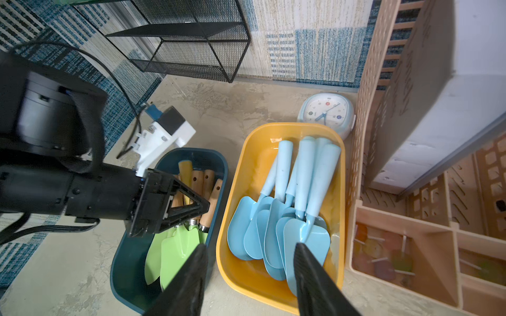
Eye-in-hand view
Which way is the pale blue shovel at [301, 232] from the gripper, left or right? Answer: right
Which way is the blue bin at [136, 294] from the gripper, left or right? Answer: left
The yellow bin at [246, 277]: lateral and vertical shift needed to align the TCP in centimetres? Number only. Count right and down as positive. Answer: (-0.6, +16.7)
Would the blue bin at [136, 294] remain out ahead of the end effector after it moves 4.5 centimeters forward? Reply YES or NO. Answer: YES.
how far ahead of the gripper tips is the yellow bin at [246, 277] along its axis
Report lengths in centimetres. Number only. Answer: 9.1
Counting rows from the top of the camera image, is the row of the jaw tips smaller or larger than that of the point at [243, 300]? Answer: Smaller.
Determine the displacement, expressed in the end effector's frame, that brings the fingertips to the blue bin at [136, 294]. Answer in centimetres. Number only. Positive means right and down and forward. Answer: (-18.4, +22.4, +9.8)
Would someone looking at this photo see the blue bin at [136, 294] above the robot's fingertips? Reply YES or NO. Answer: NO.
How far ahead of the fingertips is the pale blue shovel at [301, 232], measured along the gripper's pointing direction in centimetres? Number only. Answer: 12.4
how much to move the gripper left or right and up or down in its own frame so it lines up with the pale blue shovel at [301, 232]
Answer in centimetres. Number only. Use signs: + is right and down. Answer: (+7.3, +11.9)
